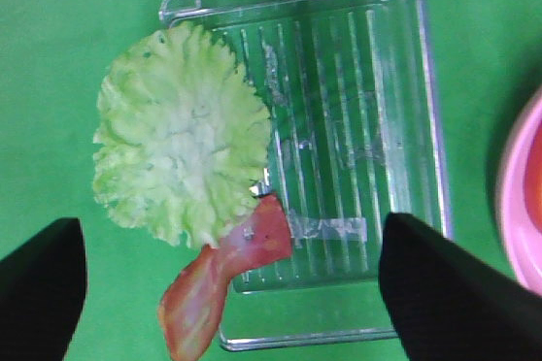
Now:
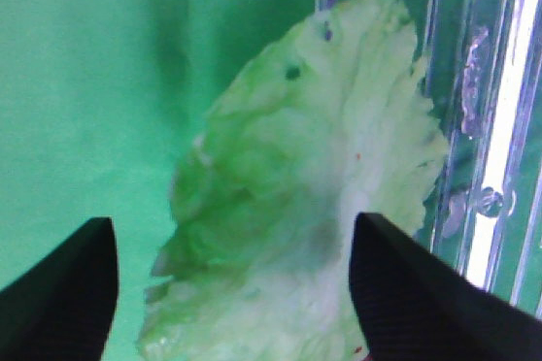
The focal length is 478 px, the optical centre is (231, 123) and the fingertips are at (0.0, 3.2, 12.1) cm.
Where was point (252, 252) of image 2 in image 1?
[145, 139]
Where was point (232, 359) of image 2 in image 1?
[145, 206]
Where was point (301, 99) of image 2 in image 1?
[154, 66]
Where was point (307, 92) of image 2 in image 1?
[156, 63]
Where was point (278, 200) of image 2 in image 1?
[153, 115]
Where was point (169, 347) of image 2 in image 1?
[109, 194]
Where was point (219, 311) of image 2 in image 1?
[132, 175]
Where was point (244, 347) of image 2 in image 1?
[150, 200]
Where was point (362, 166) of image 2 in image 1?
[208, 112]
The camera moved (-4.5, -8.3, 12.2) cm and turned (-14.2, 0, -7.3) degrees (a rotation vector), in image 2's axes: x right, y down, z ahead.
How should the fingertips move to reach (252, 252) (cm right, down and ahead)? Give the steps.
In image 1: (145, 139)
Lens distortion: small
With the camera's turn undone = (145, 139) rotated by (14.2, 0, 7.3) degrees = (149, 8)
Shift in y = 8 - 252 = -244 px
Pixels from centre = 8 - 123 = -115 px
Depth = (focal length · move down - pixels from centre · move ahead) / shift = (478 · (-8.3) - (-115) · 12.2) / (-244) = (-3967.4 - (-1403)) / (-244) = -2564.4 / (-244) = 10.5 cm
Right of the camera = (x - centre x) · depth / focal length = (252 - 231) · 10.5 / 478 = 0.5 cm
Down from the camera = (y - centre y) · depth / focal length = (252 - 123) · 10.5 / 478 = 2.8 cm
Offset = (right, down, depth) - fingertips = (0.5, 2.8, 10.5) - (0.0, 3.2, 12.1) = (0.5, -0.4, -1.6) cm
If I closed now, would that point be between the fingertips? yes
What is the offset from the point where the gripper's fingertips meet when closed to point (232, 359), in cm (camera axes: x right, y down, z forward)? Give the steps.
In image 1: (145, 206)
Lens distortion: small
With the camera's turn undone = (145, 206) rotated by (14.2, 0, 7.3) degrees = (144, 75)
Shift in y = 75 - 359 = -284 px
Pixels from centre = 75 - 123 = -48 px
Depth = (focal length · move down - pixels from centre · move ahead) / shift = (478 · (-8.3) - (-48) · 12.2) / (-284) = (-3967.4 - (-585.6)) / (-284) = -3381.8 / (-284) = 11.9 cm
Right of the camera = (x - centre x) · depth / focal length = (232 - 231) · 11.9 / 478 = 0.0 cm
Down from the camera = (y - centre y) · depth / focal length = (359 - 123) · 11.9 / 478 = 5.9 cm
Offset = (right, down, depth) - fingertips = (0.0, 5.9, 11.9) - (0.0, 3.2, 12.1) = (0.0, 2.7, -0.2) cm
If I closed now, would that point be between the fingertips? no
